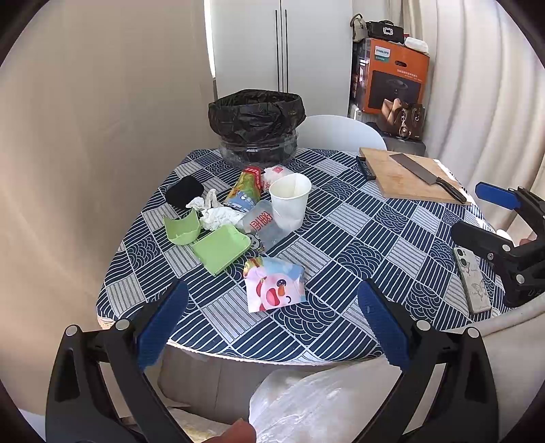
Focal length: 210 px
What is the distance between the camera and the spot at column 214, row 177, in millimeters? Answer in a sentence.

From the lens, the spot at column 214, row 177 is about 546mm away.

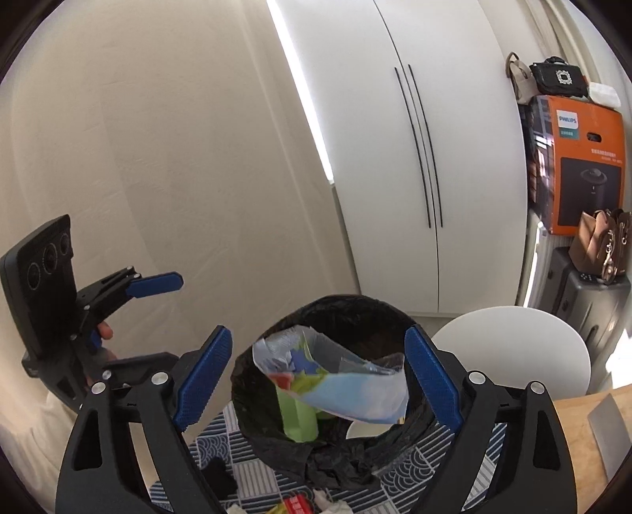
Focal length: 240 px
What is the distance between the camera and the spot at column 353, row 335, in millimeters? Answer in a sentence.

From the lens, the spot at column 353, row 335 is about 373mm away.

